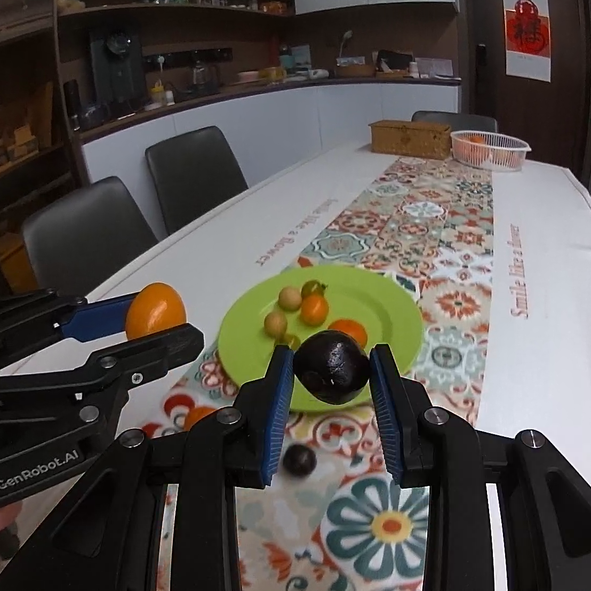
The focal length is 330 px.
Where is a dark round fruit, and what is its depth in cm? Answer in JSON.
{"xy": [333, 366], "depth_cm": 11.1}
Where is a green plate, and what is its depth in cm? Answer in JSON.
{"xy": [380, 309], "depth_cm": 36.8}
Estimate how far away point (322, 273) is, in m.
0.42
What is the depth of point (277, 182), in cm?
82.4
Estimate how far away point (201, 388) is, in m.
0.29
